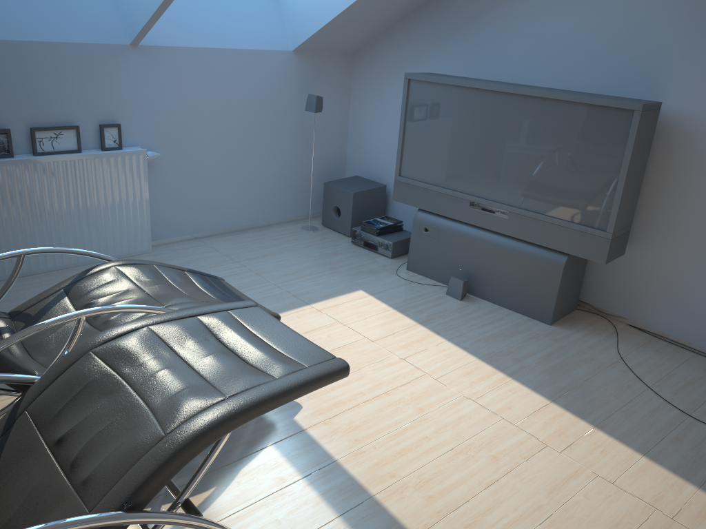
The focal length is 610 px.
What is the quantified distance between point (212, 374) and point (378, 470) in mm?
1000

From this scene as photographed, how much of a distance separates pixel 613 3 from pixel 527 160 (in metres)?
1.07

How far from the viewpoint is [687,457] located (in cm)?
280

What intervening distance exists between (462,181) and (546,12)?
1242mm

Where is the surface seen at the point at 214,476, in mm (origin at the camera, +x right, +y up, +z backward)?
(-558, -856, -2469)

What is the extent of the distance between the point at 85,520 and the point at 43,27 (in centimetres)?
352

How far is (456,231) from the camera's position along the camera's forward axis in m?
4.37

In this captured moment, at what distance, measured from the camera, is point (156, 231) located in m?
4.81

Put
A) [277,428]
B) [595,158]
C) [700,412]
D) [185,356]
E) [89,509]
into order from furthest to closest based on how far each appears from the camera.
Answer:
[595,158] > [700,412] > [277,428] > [185,356] > [89,509]

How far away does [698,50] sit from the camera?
3.47 meters

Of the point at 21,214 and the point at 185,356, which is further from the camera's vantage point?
the point at 21,214

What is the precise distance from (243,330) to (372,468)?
0.87 metres

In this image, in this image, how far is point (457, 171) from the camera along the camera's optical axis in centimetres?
429

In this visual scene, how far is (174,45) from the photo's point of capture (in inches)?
175

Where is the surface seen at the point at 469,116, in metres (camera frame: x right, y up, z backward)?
(0.79, 1.00, -4.13)

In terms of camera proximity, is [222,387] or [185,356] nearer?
[222,387]

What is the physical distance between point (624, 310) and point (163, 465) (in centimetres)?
342

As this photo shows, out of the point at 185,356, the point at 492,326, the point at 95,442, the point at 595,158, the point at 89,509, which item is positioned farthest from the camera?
the point at 492,326

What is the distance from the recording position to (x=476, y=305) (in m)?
4.21

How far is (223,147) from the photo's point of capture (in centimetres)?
496

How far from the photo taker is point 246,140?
509cm

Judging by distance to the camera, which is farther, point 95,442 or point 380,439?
point 380,439

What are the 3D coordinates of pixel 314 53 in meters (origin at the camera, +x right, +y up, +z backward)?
(-0.34, 1.82, -5.26)
